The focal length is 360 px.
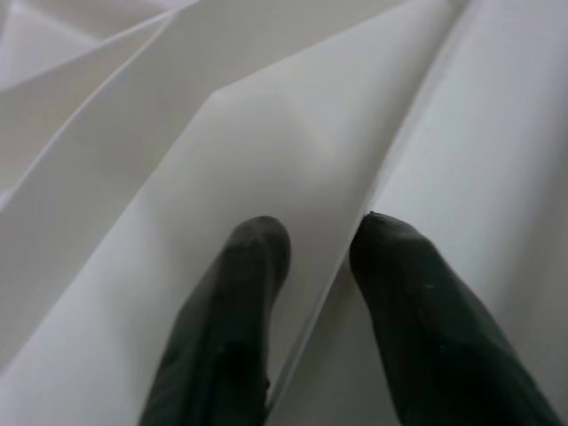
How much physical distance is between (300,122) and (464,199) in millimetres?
65

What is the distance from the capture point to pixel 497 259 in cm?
9.8

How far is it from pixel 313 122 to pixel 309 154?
1.3cm

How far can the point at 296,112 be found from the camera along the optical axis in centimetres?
14.1

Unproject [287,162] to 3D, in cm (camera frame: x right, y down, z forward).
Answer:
(0.0, -1.8, 13.5)

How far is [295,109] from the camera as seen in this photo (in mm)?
141

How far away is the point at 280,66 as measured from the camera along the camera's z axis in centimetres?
15.2

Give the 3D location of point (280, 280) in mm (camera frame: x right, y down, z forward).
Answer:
(-2, 16, 82)

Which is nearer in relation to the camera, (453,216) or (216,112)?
(453,216)

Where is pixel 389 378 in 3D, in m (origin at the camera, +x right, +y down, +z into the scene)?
(0.020, 0.033, 0.072)

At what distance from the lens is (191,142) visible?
15.2cm

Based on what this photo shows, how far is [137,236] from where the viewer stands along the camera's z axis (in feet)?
0.467

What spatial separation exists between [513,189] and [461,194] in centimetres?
1.4

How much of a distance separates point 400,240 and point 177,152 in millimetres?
106

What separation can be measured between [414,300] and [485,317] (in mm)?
13

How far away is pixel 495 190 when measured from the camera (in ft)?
0.346

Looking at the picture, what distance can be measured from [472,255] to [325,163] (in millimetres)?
56

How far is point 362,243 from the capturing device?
8.4cm

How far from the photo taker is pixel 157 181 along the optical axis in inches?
5.87
